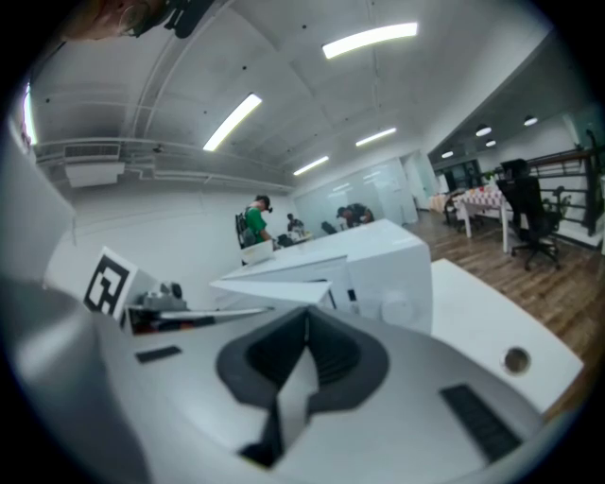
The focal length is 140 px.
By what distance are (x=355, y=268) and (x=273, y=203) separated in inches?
198.93

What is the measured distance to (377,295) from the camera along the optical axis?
16.0 centimetres

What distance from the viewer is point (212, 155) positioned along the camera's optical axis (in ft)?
9.39

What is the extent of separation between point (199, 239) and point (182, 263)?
0.62 meters

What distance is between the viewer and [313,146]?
4.42m

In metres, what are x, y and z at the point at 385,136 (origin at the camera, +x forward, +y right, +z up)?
(3.954, 2.716, 3.501)

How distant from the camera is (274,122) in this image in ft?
9.60

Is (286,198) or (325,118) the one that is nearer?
(325,118)

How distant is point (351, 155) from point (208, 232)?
508.8 centimetres

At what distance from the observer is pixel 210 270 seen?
103.91 inches

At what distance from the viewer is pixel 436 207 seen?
258.4 centimetres

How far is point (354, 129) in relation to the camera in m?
4.19

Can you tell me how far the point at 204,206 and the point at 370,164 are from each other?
5.16 metres

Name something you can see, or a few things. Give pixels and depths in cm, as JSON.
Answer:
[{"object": "microwave", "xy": [388, 265], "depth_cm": 15.0}]

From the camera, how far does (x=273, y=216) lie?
473.2 cm

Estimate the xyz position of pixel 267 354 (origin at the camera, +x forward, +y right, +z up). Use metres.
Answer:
(0.062, -0.021, -0.063)

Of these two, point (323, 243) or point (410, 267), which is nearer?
point (410, 267)
